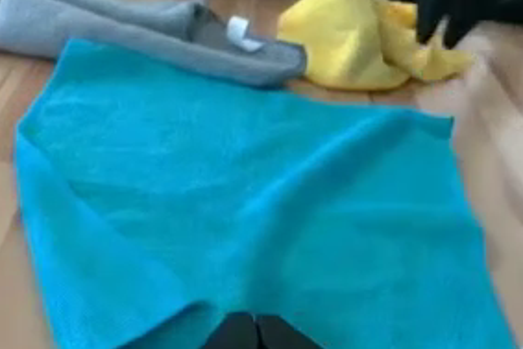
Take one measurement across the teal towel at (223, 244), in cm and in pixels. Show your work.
Real span ≈ 24.8 cm
Opposite edges: (27, 228), (485, 267)
Apparent span = √((485 − 27)² + (267 − 228)²) = 460 px
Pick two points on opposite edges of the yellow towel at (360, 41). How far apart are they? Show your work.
Real span ≈ 13.7 cm
Opposite edges: (293, 7), (436, 81)
Apparent span = √((436 − 293)² + (81 − 7)²) = 161 px
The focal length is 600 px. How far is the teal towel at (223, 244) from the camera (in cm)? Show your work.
Depth = focal length × real span ÷ apparent span = 600 × 24.8 ÷ 460 = 32.3 cm
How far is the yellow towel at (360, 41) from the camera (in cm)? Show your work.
Depth = focal length × real span ÷ apparent span = 600 × 13.7 ÷ 161 = 51.1 cm
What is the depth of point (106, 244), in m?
0.297
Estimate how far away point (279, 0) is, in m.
0.603
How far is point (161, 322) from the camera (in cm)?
26.1
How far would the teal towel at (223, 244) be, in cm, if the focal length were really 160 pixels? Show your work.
Depth = focal length × real span ÷ apparent span = 160 × 24.8 ÷ 460 = 8.6 cm
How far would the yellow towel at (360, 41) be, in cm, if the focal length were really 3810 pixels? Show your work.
Depth = focal length × real span ÷ apparent span = 3810 × 13.7 ÷ 161 = 324.2 cm
